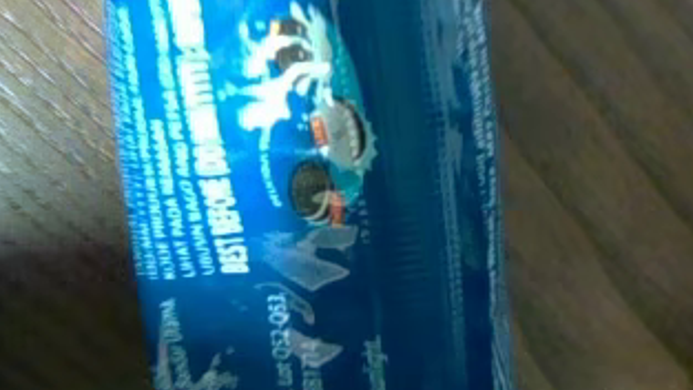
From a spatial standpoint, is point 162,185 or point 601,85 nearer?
point 162,185

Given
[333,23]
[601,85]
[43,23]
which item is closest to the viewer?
[333,23]

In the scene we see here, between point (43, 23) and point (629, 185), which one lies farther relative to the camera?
point (629, 185)

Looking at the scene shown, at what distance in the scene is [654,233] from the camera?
127 mm

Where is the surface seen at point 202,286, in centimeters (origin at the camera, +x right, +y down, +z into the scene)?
(-1.5, 0.9, 7.3)

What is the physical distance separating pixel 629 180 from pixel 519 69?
2.8 centimetres

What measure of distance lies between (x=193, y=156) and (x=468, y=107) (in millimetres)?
28

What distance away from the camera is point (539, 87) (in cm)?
11.8

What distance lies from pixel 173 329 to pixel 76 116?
40 millimetres

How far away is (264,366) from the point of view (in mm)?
73

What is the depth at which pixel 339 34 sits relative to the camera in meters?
0.065

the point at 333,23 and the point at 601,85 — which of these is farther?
the point at 601,85

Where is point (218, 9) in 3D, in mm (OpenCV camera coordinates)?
(-12, -17, 65)

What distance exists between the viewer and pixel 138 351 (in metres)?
0.105

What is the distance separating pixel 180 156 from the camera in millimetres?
70

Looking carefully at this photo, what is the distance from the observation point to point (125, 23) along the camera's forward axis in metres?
0.068

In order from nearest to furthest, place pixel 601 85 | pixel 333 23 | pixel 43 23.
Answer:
1. pixel 333 23
2. pixel 43 23
3. pixel 601 85

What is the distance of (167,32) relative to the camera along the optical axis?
0.067 m

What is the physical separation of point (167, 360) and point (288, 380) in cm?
1.4

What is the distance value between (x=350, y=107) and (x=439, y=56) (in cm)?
1.1

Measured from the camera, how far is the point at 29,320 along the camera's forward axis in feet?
0.330

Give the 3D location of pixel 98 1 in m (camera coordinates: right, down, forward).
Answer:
(-0.035, -0.027, 0.098)

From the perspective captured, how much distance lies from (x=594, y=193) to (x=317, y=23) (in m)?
0.075
